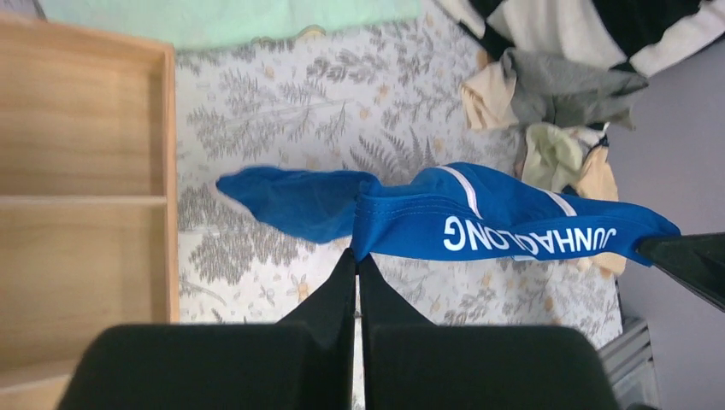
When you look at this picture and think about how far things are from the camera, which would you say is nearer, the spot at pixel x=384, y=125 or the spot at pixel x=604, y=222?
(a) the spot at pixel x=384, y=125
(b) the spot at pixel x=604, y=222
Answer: (b) the spot at pixel x=604, y=222
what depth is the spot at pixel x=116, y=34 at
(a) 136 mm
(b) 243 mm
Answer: (b) 243 mm
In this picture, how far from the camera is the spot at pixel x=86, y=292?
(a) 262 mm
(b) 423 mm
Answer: (a) 262 mm
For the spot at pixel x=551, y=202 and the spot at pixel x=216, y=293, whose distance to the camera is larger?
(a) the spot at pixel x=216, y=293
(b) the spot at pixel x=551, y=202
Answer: (a) the spot at pixel x=216, y=293
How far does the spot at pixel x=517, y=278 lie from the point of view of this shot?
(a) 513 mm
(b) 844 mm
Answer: (a) 513 mm
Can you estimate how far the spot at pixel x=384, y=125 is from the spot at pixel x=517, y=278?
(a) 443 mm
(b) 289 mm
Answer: (b) 289 mm
